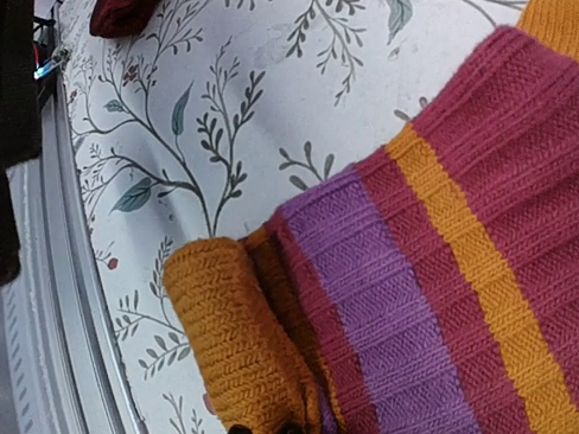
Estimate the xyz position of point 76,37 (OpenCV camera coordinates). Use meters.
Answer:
(-0.208, -0.182, 0.336)

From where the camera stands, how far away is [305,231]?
0.102 meters

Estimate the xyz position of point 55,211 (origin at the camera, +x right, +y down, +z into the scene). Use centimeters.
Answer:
(-15.1, -0.5, 23.1)

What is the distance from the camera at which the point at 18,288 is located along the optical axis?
23.7cm

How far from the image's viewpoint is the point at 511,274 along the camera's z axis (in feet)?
0.238

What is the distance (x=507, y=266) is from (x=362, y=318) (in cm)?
3.4

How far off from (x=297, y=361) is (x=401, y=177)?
0.050 meters

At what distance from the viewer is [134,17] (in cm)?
23.2

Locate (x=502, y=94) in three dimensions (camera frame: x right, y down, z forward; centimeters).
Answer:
(4.5, -2.6, 7.5)

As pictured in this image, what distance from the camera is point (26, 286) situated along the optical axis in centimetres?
22.7

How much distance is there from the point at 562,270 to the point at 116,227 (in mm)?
176

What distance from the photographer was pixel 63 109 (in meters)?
0.283

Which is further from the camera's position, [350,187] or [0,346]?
[0,346]

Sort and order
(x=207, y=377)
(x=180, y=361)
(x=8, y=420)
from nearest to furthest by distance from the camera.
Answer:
(x=207, y=377) < (x=180, y=361) < (x=8, y=420)

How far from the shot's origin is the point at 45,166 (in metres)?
0.269

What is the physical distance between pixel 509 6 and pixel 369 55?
4.9 cm

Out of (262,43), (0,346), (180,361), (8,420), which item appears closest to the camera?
(180,361)

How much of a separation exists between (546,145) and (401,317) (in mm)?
47

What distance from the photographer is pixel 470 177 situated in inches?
3.22

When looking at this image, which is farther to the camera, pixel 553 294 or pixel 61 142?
pixel 61 142

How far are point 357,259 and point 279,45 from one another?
100 millimetres

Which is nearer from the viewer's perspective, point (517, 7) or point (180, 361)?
point (517, 7)

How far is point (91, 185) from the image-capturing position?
0.208 meters
